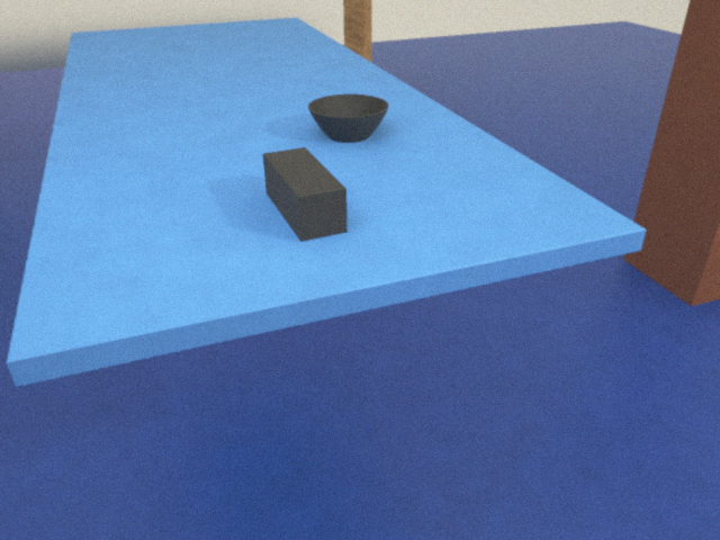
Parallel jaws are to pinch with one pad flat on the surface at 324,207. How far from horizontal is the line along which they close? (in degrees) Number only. 0
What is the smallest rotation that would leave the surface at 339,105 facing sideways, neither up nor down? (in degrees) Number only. 28
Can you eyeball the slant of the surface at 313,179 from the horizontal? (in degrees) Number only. 0
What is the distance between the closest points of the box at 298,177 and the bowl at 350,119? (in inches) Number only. 5.6
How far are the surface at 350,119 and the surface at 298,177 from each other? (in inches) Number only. 9.4
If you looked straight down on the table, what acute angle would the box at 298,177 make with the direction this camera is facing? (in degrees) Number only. 23
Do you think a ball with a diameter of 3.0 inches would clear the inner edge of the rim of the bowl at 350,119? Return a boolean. true
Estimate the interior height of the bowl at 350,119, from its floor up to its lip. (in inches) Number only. 1.8
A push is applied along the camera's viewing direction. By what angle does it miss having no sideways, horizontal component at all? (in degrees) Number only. 58
